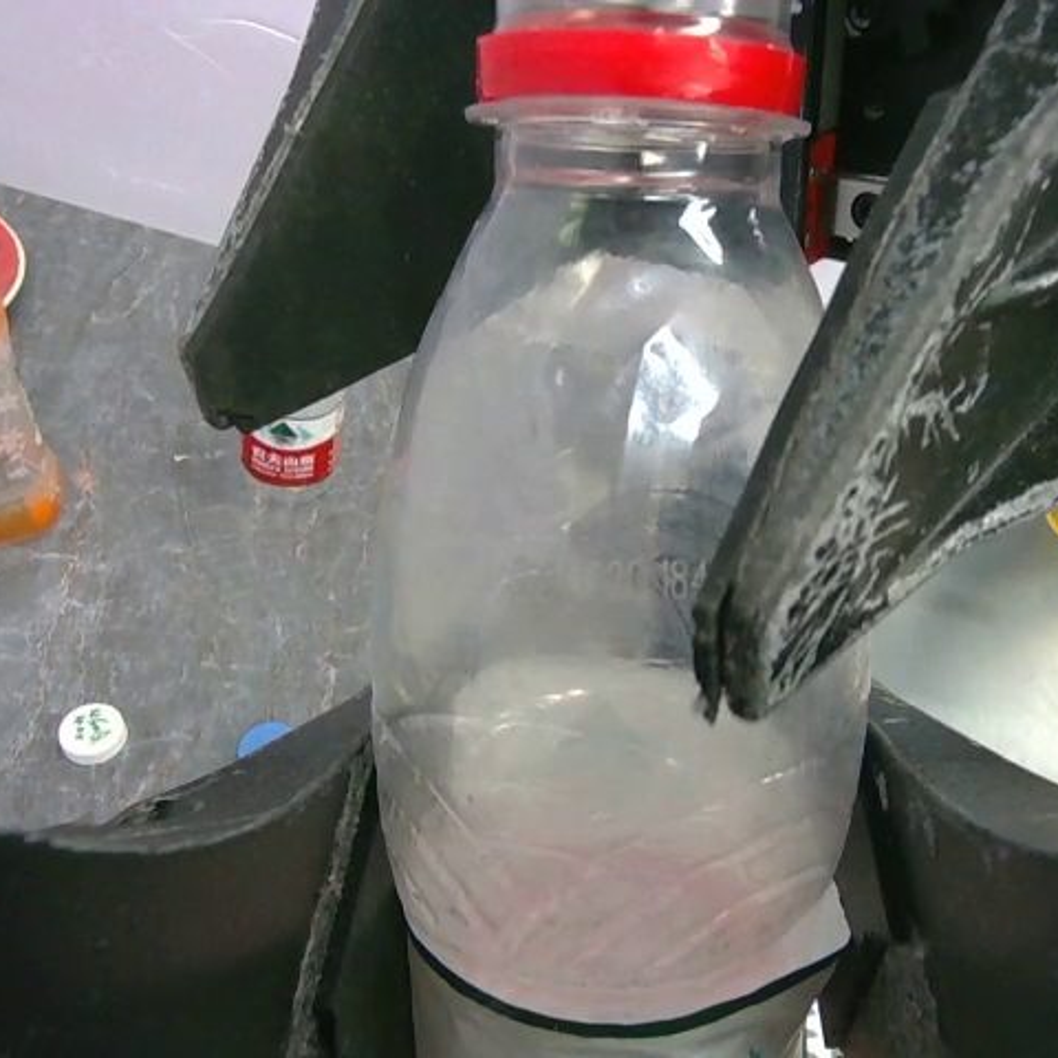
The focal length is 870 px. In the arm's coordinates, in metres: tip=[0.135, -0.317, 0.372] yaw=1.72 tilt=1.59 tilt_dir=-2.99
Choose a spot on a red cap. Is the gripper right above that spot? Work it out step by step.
Red cap: at (532, 60)
Spot straight below the gripper: (446, 1043)
Error right in the image ≈ -0.031 m, after correcting for the viewing angle (in raw pixels, the point is right of the landing spot)
Error up in the image ≈ -0.001 m
Image right, in the arm's axes = (cos(yaw), sin(yaw)) = (cos(1.72), sin(1.72)) = (-0.149, 0.989)
Image up, in the arm's axes = (-sin(yaw), cos(yaw)) = (-0.989, -0.149)
Move = error right × image right + error up × image up = -0.031 × (-0.149, 0.989) + (-0.001) × (-0.989, -0.149) = (0.006, -0.031) m
New position = tip + move = (0.135, -0.317) + (0.006, -0.031) = (0.141, -0.348) m
Distance to move = √(0.006² + (-0.031)²) = 0.032 m
Lined up (within 0.02 m)? 0.032 ≥ 0.02, so no
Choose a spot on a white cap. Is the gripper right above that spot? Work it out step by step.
White cap: at (91, 732)
Spot straight below the gripper: (446, 1043)
Error right in the image ≈ -0.203 m
Error up in the image ≈ 0.130 m
Image right, in the arm's axes = (cos(yaw), sin(yaw)) = (cos(1.72), sin(1.72)) = (-0.149, 0.989)
Image up, in the arm's axes = (-sin(yaw), cos(yaw)) = (-0.989, -0.149)
Move = error right × image right + error up × image up = -0.203 × (-0.149, 0.989) + 0.130 × (-0.989, -0.149) = (-0.098, -0.220) m
New position = tip + move = (0.135, -0.317) + (-0.098, -0.220) = (0.037, -0.537) m
Distance to move = √((-0.098)² + (-0.220)²) = 0.241 m
Lined up (within 0.02 m)? 0.241 ≥ 0.02, so no
